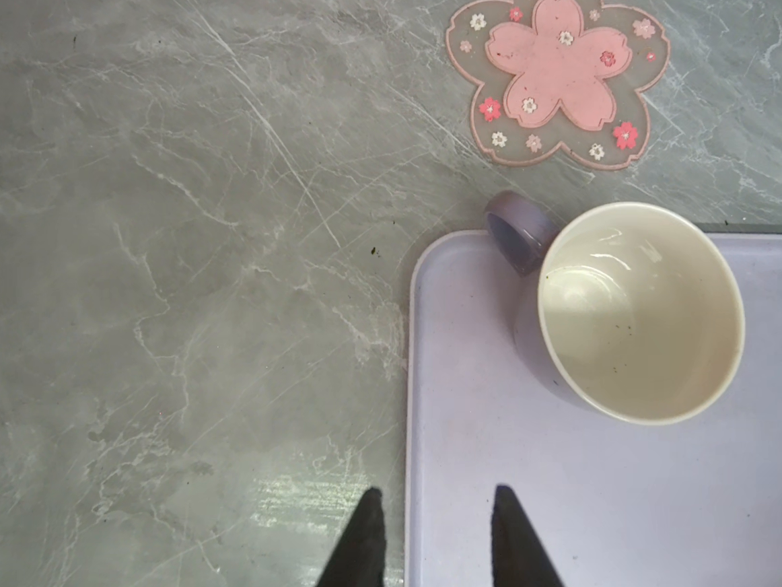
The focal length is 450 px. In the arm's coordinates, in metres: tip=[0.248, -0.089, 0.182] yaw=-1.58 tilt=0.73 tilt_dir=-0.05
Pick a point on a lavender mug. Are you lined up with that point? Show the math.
Lavender mug: at (631, 318)
Spot straight below the gripper: (423, 434)
Gap right in the picture ~ 0.121 m
Gap up in the picture ~ 0.059 m
Picture right, in the arm's axes = (cos(yaw), sin(yaw)) = (cos(-1.58), sin(-1.58)) = (-0.009, -1.000)
Picture up, in the arm's axes = (-sin(yaw), cos(yaw)) = (1.000, -0.009)
Move = gap right * picture right + gap up * picture up = 0.121 * (-0.009, -1.000) + 0.059 * (1.000, -0.009) = (0.058, -0.122) m
Target = tip + move = (0.248, -0.089) + (0.058, -0.122) = (0.306, -0.211) m
Length of the move = sqrt(0.058**2 + (-0.122)**2) = 0.135 m
Lined up (within 0.02 m)? 0.135 >= 0.02, so no
